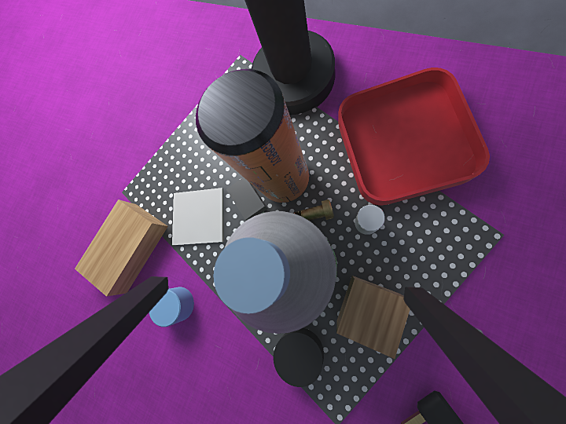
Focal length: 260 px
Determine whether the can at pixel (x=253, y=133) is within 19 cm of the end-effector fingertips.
yes
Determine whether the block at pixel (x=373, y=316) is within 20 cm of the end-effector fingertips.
yes
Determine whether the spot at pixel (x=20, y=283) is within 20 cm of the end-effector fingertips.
no
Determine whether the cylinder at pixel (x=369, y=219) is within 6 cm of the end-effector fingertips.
no
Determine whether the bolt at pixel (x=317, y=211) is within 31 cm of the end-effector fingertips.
yes
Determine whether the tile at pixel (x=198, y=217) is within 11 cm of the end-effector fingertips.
no
